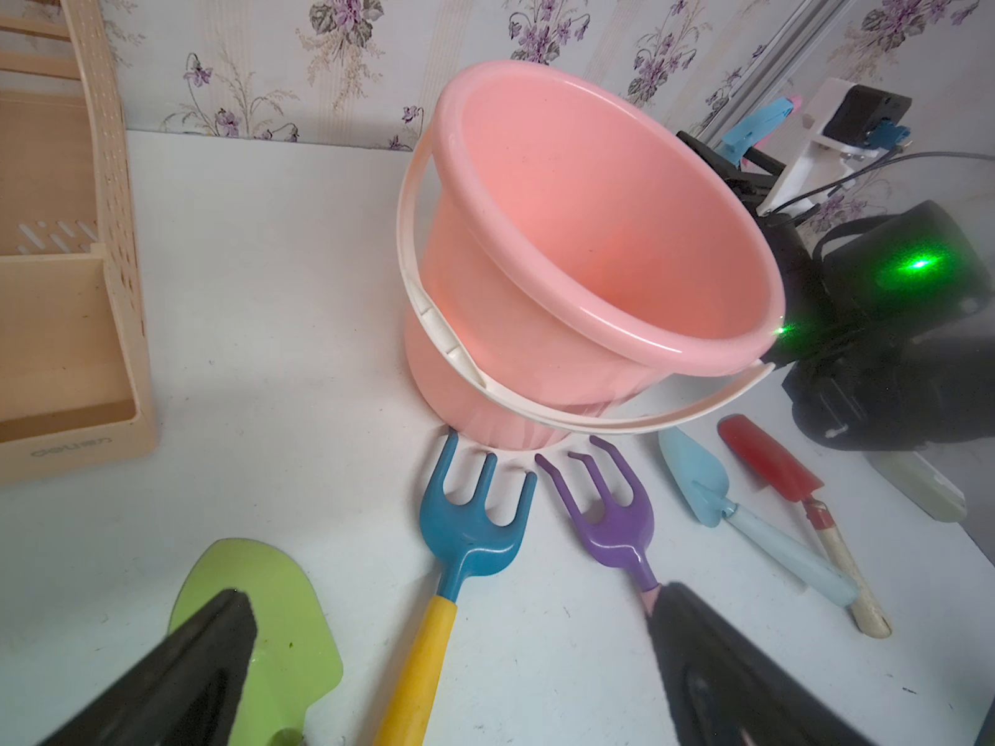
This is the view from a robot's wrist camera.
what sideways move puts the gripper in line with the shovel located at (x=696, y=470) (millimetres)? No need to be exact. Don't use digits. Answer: Right by two hundred twenty-four millimetres
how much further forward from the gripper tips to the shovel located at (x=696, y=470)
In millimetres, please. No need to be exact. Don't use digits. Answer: Two hundred forty-three millimetres
